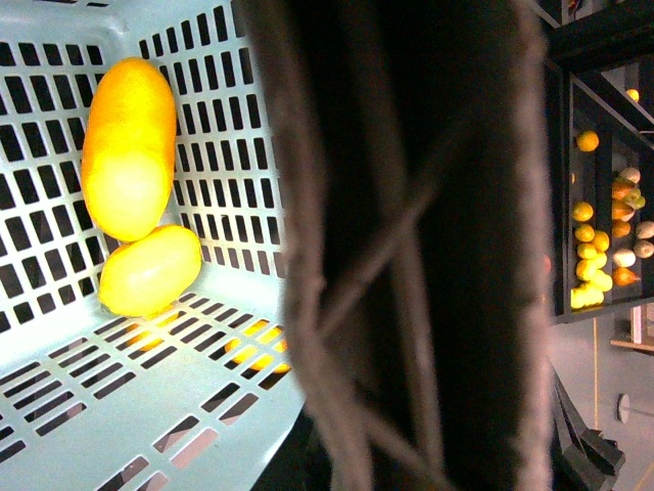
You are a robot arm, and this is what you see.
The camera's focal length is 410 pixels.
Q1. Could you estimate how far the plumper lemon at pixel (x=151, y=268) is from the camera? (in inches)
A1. About 11.3 inches.

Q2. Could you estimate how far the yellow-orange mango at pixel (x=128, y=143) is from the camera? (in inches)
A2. About 9.9 inches.

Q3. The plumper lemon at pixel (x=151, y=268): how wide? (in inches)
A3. About 2.1 inches across.

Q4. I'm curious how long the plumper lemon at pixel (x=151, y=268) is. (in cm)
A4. Best guess, 8.1 centimetres.

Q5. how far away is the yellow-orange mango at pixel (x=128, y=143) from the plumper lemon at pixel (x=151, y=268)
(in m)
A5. ~0.087 metres

